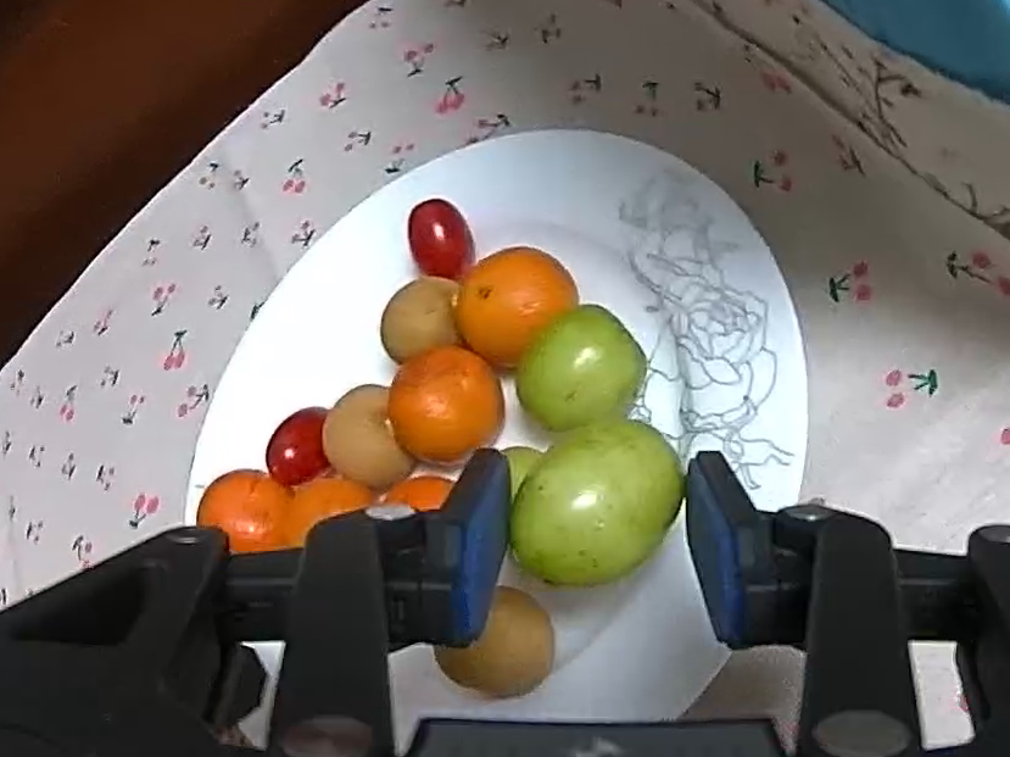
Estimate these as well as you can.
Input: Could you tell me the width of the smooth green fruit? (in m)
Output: about 0.024 m
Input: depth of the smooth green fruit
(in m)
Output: about 0.140 m
